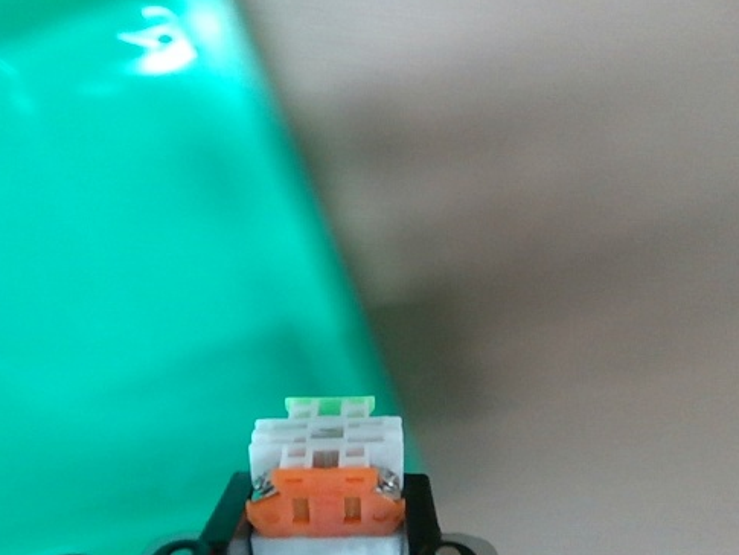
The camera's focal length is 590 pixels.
Prompt: What's the camera depth reading for the orange-faced white button at <326, 491>? Give it in cm.
Response: The depth of the orange-faced white button at <326, 491> is 13.1 centimetres.

Prompt: Is distance camera to the spot at pixel <153, 470> smaller than 10 centimetres?
Response: no

Prompt: Tell me which of the spot at pixel <683, 131> and the spot at pixel <724, 449> is more distant from the lens.
Response: Comparing how far the spot at pixel <683, 131> and the spot at pixel <724, 449> are from the camera, the farther is the spot at pixel <724, 449>.

Prompt: i need the depth for the spot at pixel <483, 98>
Give it in cm.
Response: The spot at pixel <483, 98> sits 21.4 centimetres from the camera.

Prompt: How much distance separates the camera from the spot at pixel <470, 243>? Give it in cm.
Response: The camera sees the spot at pixel <470, 243> at a depth of 23.4 centimetres.

Prompt: So how far away from us is the spot at pixel <637, 285> in this picture? Give it in cm.
Response: In this image, the depth of the spot at pixel <637, 285> is roughly 23.8 centimetres.

